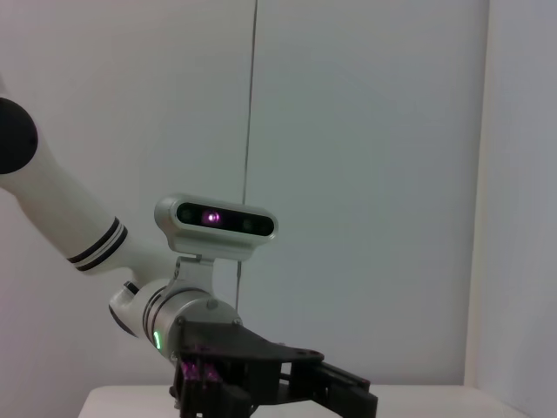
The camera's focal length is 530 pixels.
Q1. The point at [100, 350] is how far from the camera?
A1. 0.772 m

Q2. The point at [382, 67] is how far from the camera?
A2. 0.820 m

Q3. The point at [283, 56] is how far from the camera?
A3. 0.794 m

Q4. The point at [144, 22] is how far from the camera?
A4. 0.759 m

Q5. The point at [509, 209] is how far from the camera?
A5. 0.781 m

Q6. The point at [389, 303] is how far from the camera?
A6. 0.840 m

